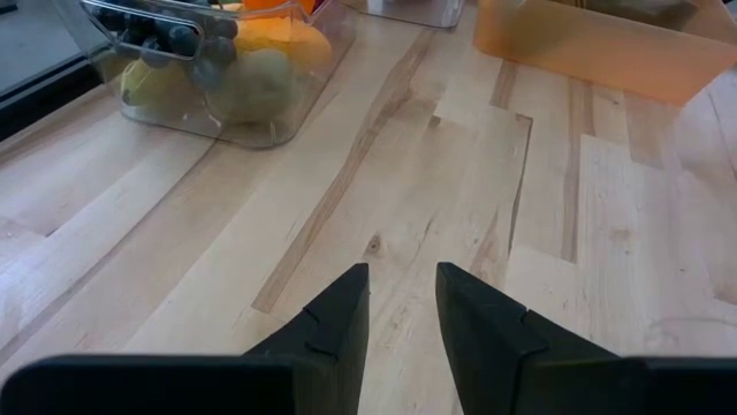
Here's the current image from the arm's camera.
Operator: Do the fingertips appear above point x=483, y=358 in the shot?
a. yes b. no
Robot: a
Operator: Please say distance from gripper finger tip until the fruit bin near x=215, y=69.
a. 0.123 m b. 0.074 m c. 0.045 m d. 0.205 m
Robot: d
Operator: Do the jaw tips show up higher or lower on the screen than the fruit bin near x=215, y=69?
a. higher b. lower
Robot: b
